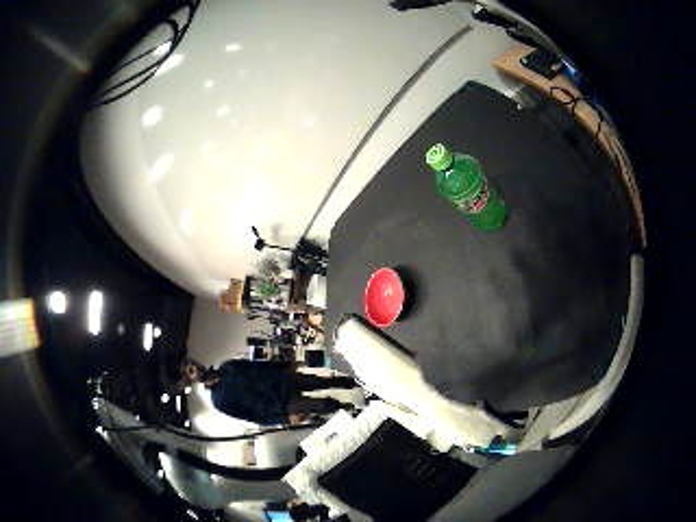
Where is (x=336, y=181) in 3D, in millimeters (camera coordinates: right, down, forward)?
(-51, -418, 871)

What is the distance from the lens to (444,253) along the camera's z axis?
37.0 centimetres

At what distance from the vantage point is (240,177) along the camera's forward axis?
0.814 m

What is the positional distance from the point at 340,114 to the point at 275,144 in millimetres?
339

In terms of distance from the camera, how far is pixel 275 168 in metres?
0.783

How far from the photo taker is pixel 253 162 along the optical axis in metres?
0.735

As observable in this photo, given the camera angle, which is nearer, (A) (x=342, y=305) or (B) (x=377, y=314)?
(B) (x=377, y=314)

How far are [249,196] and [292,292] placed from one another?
1006mm

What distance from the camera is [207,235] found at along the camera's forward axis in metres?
1.359

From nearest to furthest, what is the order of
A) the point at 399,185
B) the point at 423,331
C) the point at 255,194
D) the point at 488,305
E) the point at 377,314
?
the point at 488,305
the point at 423,331
the point at 377,314
the point at 399,185
the point at 255,194

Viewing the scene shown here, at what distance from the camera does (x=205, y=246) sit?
1.545m

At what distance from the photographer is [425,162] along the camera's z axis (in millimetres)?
482

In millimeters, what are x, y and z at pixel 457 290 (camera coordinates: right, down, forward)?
(246, 73, 318)

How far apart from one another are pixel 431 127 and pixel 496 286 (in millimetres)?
580

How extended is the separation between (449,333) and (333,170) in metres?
0.837

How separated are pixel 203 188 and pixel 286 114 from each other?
78.8 centimetres

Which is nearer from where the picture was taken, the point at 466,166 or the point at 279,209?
the point at 466,166

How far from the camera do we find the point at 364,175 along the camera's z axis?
0.808m

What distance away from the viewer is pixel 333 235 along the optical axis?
1135 millimetres

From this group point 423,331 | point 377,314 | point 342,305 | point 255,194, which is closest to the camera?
point 423,331

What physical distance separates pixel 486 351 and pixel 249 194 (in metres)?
1.277

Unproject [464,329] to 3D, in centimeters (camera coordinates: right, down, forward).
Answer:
(24.5, 14.9, 27.9)

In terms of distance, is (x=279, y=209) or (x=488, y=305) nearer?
(x=488, y=305)
